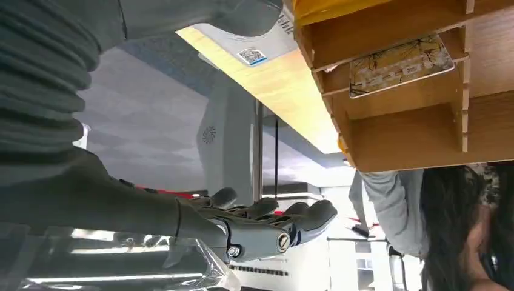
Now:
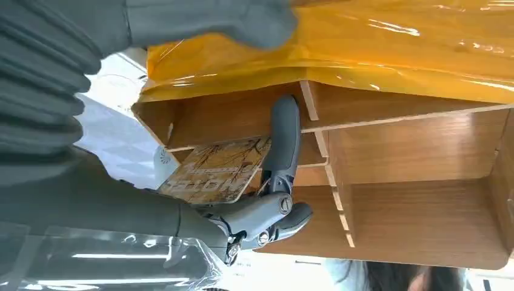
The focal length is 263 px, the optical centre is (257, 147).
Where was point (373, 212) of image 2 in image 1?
[480, 121]
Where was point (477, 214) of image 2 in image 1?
out of view
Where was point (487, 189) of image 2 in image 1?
out of view
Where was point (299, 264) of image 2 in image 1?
[331, 241]
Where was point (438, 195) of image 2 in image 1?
out of view
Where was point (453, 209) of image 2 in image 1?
out of view
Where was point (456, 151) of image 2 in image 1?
out of view
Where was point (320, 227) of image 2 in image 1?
[427, 142]
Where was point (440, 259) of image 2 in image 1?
out of view
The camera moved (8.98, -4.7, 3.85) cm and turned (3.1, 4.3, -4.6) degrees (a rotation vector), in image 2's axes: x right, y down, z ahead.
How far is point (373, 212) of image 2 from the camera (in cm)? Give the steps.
Same point in image 1: (480, 121)
Lens distortion: small
Without the rotation = (480, 121) rotated by (-3.1, -4.3, 4.6) degrees = (448, 152)
Shift in x = 448 - 373 = 75 px
Pixels from centre = 448 - 257 = 191 px
Depth = (focal length * move right - pixels from centre * move ahead) / shift = (263 * 8.98 - 191 * 3.85) / 75 = (2361.74 - 735.35) / 75 = 1626.39 / 75 = 21.7 cm
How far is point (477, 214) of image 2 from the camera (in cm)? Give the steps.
Same point in image 1: out of view, so can't triangulate
Depth by eye ≈ 18.1 cm
